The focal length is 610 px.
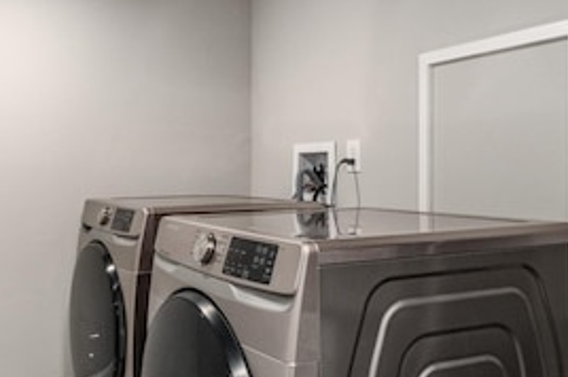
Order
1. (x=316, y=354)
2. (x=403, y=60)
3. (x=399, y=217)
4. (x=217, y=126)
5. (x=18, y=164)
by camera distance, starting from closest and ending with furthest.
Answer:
(x=316, y=354)
(x=399, y=217)
(x=403, y=60)
(x=18, y=164)
(x=217, y=126)

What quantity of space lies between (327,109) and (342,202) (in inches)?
16.2

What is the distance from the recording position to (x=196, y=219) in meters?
1.66

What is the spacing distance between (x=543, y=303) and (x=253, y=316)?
0.69 m

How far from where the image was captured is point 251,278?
1199 millimetres

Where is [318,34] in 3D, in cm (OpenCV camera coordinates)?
(14, -68, 270)

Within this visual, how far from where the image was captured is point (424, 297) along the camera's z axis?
4.11ft

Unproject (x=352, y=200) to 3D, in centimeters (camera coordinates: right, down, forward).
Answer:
(27, 4, 254)

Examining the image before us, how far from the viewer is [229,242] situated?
4.27 feet

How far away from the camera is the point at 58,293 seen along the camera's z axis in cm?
275

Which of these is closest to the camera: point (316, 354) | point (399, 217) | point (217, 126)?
point (316, 354)

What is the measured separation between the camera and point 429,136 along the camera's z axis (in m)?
2.13

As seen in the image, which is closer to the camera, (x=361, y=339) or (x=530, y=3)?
(x=361, y=339)

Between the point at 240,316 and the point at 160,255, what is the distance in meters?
0.47

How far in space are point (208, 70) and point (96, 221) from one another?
3.77 ft

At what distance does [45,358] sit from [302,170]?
146 cm

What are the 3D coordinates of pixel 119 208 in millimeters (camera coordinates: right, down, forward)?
(-591, 71, 2126)

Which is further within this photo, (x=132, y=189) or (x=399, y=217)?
(x=132, y=189)

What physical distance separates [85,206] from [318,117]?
109 cm

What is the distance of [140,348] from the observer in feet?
6.21

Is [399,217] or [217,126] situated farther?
[217,126]

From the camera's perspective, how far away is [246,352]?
47.4 inches

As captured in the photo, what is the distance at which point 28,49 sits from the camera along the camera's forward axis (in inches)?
105
